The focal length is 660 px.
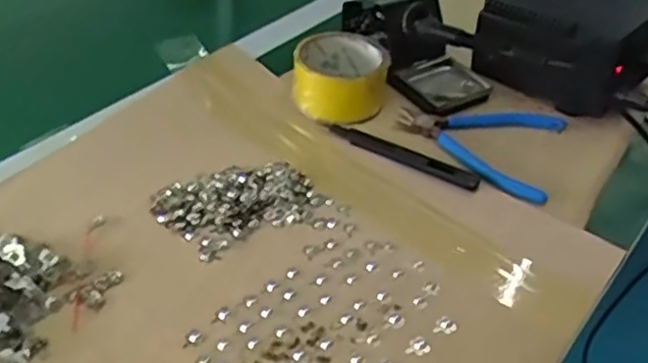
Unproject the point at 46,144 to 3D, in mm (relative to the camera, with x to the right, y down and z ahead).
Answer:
(-243, -32, 571)

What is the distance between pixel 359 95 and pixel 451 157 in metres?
0.095

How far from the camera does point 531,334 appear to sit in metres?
0.441

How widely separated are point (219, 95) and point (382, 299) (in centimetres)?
26.6

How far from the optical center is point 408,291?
17.83 inches

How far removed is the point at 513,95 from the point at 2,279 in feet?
1.572

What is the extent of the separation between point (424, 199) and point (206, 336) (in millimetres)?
206

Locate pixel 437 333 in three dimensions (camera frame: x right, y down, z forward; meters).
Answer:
(0.073, 0.098, 0.427)

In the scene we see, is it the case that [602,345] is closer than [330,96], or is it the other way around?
[330,96]

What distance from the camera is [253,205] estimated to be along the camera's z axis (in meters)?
0.509

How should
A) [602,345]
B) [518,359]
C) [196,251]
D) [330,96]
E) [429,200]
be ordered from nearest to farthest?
[518,359] → [196,251] → [429,200] → [330,96] → [602,345]

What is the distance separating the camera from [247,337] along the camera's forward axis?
1.380 ft

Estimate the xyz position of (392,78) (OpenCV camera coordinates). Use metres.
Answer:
(0.066, -0.099, 0.633)

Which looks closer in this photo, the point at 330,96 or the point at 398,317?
the point at 398,317

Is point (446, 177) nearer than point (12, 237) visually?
No

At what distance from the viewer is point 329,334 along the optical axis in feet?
1.398

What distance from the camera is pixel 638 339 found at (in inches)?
30.67

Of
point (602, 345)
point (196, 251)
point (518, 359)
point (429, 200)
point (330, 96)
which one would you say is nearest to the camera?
point (518, 359)

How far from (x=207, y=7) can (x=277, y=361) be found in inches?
42.50

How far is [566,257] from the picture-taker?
1.611 feet

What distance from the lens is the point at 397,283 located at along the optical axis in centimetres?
45.7

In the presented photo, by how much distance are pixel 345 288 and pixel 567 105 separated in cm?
31.7

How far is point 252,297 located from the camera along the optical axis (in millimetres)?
445
